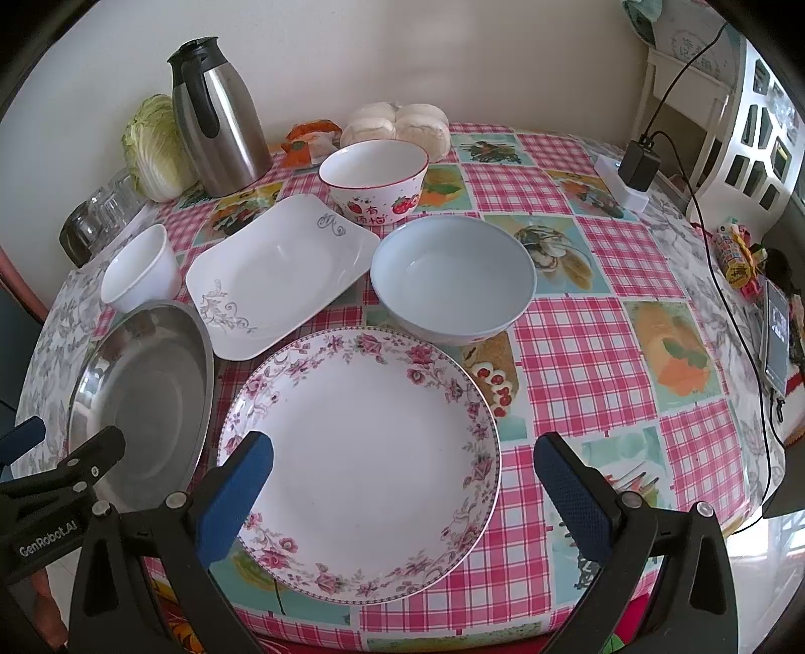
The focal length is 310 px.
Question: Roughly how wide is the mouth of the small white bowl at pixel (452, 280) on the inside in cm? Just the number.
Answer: 10.7

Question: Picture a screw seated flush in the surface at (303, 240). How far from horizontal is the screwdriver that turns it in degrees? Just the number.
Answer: 81

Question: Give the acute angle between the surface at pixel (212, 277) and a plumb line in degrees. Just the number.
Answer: 58

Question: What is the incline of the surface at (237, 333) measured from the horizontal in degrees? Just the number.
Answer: 31

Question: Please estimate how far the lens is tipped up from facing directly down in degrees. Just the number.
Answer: 33

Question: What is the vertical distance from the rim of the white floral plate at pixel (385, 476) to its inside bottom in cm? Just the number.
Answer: 2.4

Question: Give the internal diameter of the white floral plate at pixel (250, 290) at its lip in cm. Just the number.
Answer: 17.8

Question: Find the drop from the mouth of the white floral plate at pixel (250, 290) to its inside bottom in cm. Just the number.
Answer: 2.3

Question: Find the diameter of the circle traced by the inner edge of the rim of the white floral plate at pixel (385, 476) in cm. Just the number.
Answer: 17.0

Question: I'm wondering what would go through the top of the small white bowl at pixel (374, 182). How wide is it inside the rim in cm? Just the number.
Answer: 10.5

